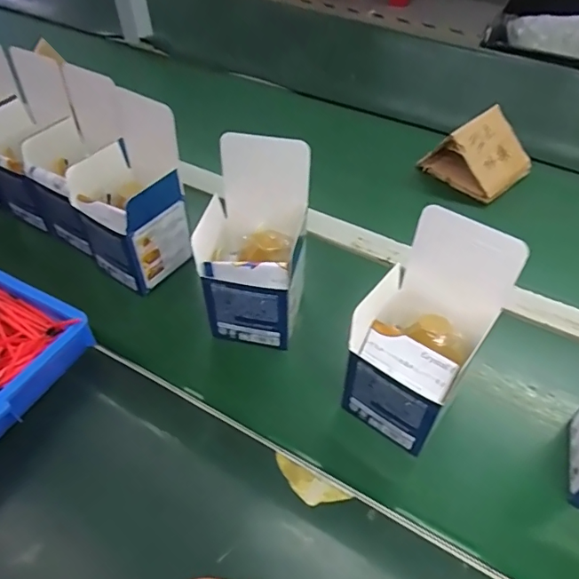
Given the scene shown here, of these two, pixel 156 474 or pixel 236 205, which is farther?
pixel 236 205

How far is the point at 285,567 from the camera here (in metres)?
0.369

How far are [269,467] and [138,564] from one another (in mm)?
127

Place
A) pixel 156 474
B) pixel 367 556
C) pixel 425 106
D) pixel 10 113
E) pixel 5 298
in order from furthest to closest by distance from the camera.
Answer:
1. pixel 425 106
2. pixel 10 113
3. pixel 5 298
4. pixel 156 474
5. pixel 367 556

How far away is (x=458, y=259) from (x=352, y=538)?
228 millimetres

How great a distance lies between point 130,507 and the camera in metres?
0.412

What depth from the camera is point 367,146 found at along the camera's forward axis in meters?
0.713

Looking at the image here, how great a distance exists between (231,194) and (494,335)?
313 millimetres

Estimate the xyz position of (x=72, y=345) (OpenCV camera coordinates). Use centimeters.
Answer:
(-19.5, 5.1, 44.4)

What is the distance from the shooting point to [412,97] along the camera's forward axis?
96.7 centimetres

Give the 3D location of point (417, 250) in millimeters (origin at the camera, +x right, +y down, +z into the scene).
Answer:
(104, -31, 401)

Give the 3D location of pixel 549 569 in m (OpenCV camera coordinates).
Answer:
(0.213, 0.229, 0.406)

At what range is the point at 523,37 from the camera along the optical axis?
228.9 cm

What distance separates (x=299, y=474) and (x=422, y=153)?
49.5 centimetres

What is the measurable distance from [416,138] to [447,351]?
41.8 centimetres

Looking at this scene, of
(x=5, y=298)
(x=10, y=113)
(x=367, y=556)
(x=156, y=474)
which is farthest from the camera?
(x=10, y=113)

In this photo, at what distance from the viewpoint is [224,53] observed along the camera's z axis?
1.087 m

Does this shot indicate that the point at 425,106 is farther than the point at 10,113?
Yes

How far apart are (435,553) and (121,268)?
405 mm

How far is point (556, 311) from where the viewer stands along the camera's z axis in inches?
20.64

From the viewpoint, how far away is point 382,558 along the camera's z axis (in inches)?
14.56

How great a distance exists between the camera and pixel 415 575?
1.186 feet

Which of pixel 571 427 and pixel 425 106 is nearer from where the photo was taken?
pixel 571 427
